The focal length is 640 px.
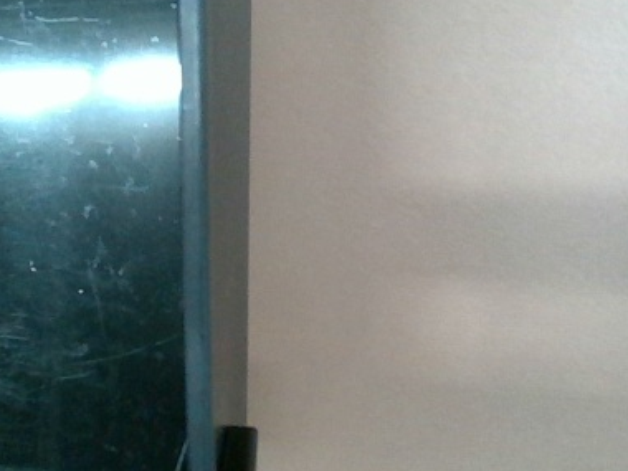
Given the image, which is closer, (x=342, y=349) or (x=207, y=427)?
(x=207, y=427)

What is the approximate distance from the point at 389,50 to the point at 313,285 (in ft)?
0.271

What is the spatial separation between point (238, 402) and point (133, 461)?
0.210 ft

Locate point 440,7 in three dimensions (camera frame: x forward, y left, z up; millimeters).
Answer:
(204, -40, 72)

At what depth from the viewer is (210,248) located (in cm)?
10.1

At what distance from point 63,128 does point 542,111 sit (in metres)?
0.151

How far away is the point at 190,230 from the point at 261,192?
12.1cm

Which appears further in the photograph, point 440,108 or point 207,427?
point 440,108

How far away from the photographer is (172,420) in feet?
0.662

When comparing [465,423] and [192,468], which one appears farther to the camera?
[465,423]

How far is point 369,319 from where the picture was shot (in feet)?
0.748

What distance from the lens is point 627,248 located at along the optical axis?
22.2 cm

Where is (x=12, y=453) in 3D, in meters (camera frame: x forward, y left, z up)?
(0.204, 0.100, -0.072)

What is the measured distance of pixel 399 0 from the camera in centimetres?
20.4

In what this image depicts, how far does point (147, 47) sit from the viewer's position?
0.600 ft

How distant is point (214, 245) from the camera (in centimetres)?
10.5

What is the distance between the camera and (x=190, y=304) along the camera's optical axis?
100 mm

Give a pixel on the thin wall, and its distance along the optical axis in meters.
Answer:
(215, 199), 0.105 meters
